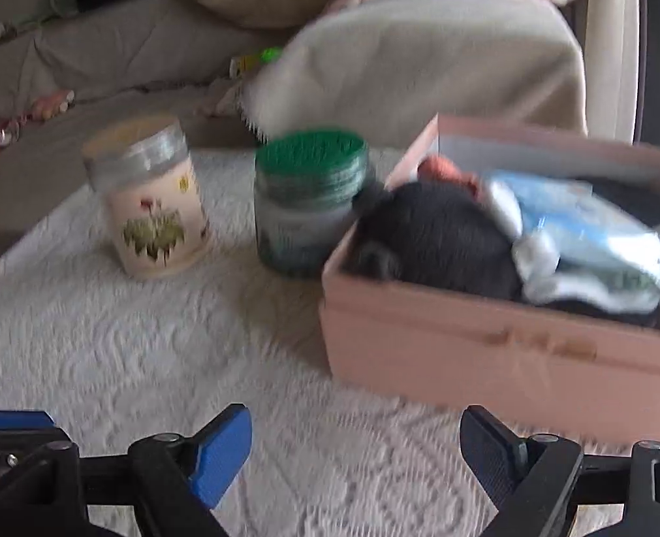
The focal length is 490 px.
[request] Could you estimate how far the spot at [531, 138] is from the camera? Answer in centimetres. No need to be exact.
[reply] 31
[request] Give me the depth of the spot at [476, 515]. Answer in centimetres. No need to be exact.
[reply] 18
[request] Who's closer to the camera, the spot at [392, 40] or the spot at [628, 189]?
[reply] spot at [628, 189]
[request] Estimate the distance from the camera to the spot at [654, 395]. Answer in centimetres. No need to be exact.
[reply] 16
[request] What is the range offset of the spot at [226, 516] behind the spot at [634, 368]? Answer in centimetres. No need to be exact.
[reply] 3
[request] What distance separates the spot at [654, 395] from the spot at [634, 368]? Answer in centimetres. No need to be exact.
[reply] 2
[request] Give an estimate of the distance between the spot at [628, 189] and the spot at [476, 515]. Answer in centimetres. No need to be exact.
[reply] 24
